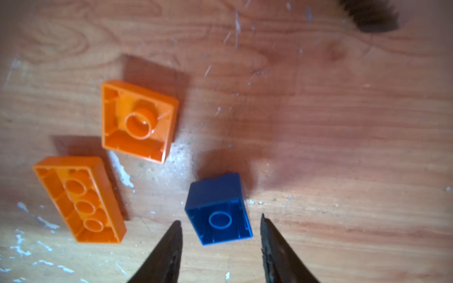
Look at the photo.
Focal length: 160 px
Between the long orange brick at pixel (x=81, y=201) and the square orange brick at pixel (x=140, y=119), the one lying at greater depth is the long orange brick.
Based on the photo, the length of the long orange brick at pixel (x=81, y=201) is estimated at 0.067 m.
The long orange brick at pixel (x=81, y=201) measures 0.038 m across.
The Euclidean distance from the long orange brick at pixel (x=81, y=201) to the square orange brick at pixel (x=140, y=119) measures 0.072 m.
